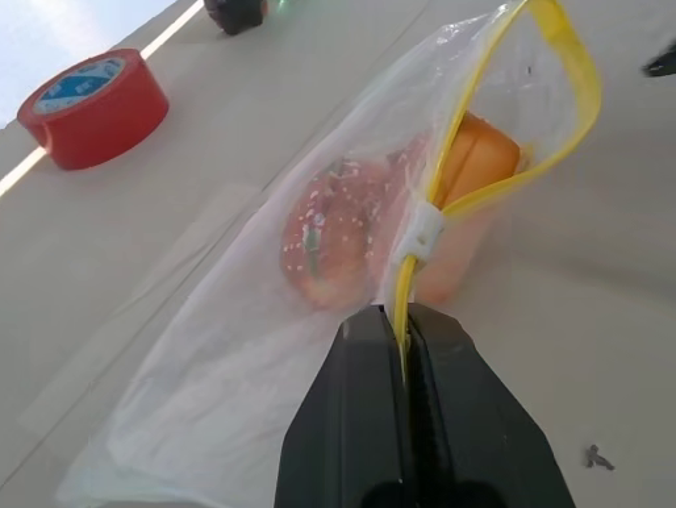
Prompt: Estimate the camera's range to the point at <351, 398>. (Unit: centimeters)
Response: 6.6 cm

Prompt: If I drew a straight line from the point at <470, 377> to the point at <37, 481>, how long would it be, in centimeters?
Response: 22.1 cm

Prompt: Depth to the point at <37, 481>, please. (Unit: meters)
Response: 0.215 m

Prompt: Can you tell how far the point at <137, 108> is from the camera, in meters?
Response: 0.425 m

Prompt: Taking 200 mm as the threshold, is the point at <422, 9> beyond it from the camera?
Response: yep

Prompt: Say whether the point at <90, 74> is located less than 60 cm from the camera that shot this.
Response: yep

